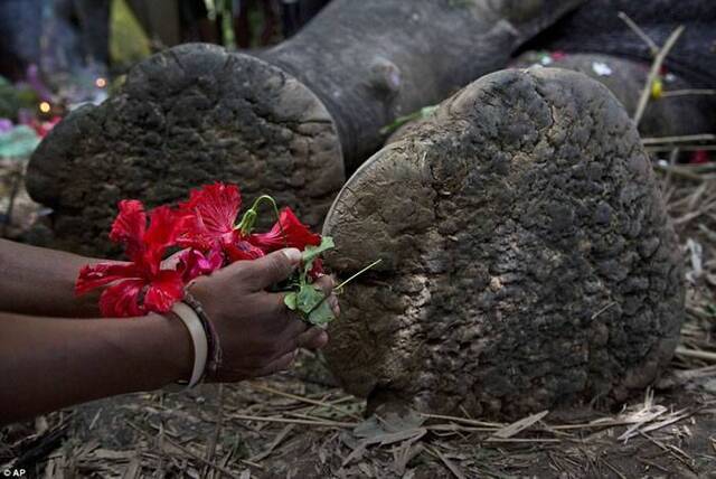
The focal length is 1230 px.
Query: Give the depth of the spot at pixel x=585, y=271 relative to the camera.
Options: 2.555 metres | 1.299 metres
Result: 1.299 metres
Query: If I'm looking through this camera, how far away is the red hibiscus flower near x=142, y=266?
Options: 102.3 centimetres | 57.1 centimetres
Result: 102.3 centimetres
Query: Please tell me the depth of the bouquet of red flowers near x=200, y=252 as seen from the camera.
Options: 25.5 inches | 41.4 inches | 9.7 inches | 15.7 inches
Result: 41.4 inches
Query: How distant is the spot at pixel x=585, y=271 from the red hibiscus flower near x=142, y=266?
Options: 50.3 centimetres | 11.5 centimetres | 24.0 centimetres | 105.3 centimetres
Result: 50.3 centimetres
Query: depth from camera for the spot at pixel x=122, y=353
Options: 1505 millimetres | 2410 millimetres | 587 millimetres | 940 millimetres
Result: 940 millimetres
